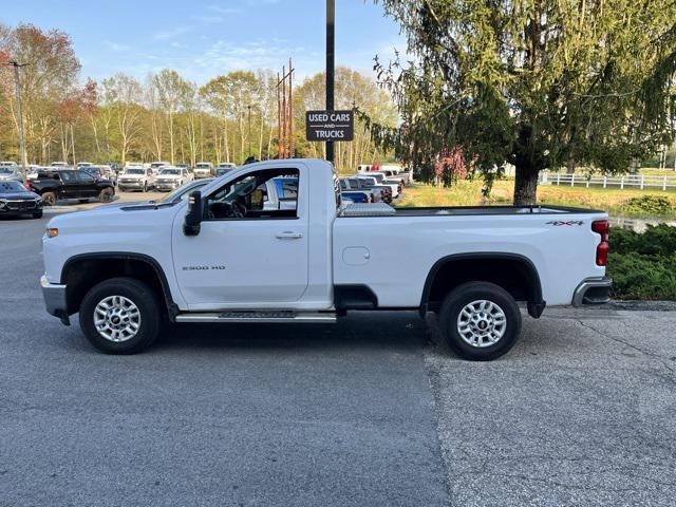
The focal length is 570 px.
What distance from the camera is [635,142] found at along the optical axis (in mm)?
9977

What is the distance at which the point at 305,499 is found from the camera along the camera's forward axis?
3.18 meters

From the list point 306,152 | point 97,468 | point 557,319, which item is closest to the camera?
point 97,468

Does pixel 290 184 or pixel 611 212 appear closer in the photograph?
pixel 290 184

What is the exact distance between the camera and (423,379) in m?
5.05

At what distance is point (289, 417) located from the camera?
13.9 ft

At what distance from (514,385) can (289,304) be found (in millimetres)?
2190

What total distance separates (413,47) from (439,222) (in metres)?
6.16

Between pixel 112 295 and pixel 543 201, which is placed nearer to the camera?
pixel 112 295

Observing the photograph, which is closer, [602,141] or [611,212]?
[602,141]

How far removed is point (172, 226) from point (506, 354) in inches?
138

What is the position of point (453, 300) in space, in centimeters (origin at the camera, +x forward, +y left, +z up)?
(547, -110, -45)

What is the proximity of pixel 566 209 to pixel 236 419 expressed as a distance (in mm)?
4082

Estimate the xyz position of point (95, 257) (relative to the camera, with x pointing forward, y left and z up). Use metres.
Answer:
(5.56, 2.35, -0.04)

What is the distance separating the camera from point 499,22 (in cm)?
964

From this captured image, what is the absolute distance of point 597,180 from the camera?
1714 inches

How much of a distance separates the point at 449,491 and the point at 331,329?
141 inches

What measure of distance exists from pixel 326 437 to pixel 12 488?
74.6 inches

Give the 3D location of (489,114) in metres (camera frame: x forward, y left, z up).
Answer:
(9.32, -2.46, 2.25)

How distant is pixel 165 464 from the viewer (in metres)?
3.55

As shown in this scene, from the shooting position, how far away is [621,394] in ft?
15.4

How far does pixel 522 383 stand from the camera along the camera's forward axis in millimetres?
4938

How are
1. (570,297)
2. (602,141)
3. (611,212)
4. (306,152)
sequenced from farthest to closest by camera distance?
1. (306,152)
2. (611,212)
3. (602,141)
4. (570,297)
